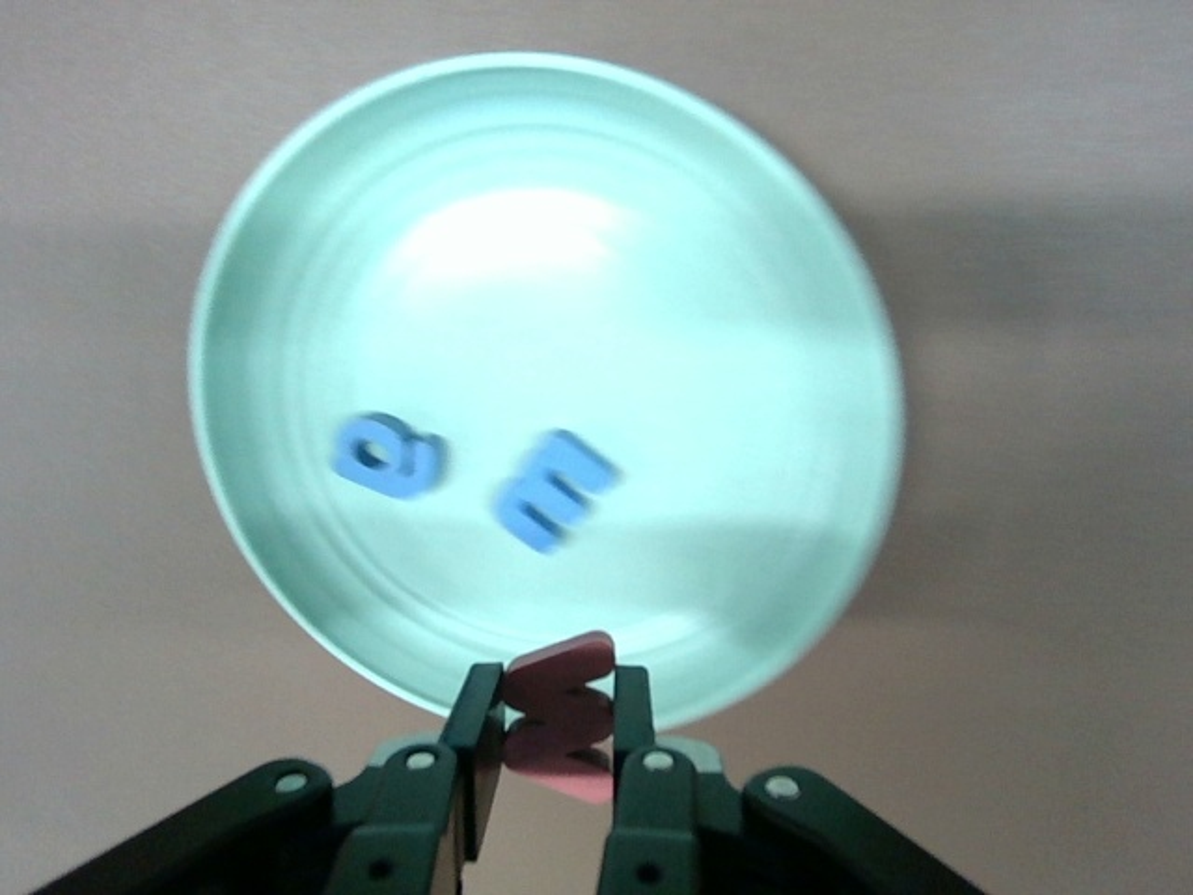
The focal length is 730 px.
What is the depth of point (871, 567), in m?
0.230
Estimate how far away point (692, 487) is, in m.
0.223
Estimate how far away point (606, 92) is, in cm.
17.2
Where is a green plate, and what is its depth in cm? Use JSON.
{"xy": [507, 250], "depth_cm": 20.7}
